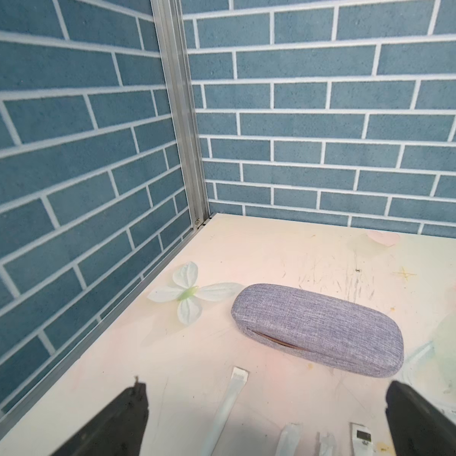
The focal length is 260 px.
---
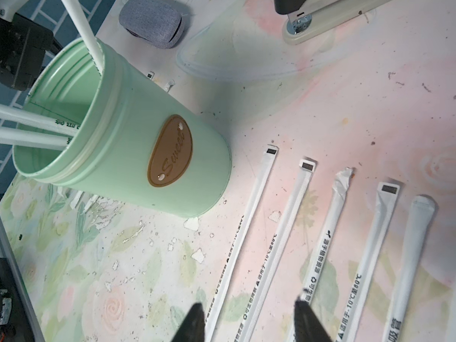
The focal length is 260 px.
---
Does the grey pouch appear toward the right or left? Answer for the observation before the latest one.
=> Right
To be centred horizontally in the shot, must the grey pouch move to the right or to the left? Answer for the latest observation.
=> Right
